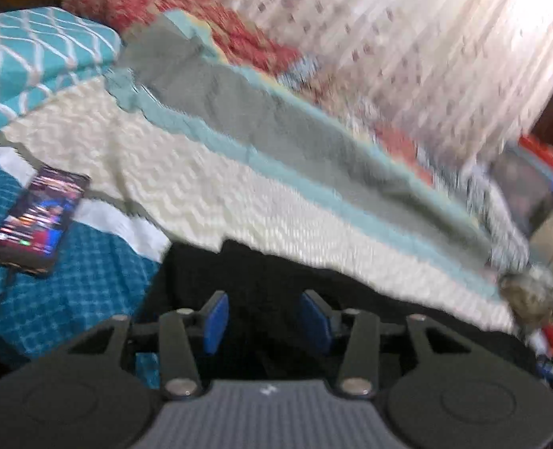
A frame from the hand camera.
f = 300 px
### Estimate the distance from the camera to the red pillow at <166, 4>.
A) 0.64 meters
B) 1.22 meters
A

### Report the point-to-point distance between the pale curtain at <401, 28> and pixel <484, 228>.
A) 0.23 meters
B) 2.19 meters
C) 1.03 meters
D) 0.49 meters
C

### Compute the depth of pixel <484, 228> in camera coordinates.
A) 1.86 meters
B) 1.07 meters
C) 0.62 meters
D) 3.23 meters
B

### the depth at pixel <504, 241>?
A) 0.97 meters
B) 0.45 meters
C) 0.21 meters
A

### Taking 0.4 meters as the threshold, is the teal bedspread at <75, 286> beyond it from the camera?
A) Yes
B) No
B

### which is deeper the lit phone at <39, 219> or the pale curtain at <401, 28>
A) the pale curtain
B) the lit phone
A

